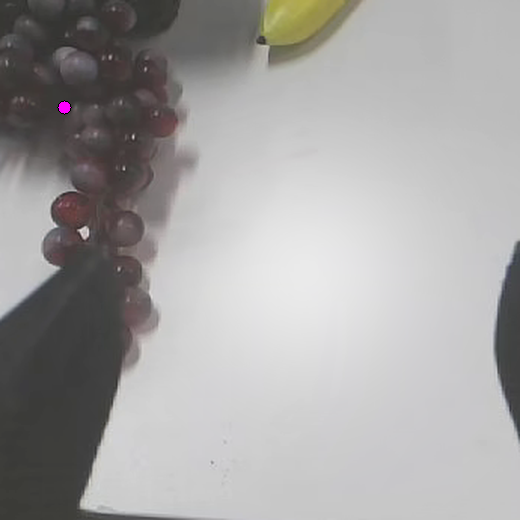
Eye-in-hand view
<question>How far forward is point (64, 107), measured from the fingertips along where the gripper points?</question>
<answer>25.1 cm</answer>
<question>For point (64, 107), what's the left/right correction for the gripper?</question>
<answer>Left by 12.1 cm</answer>
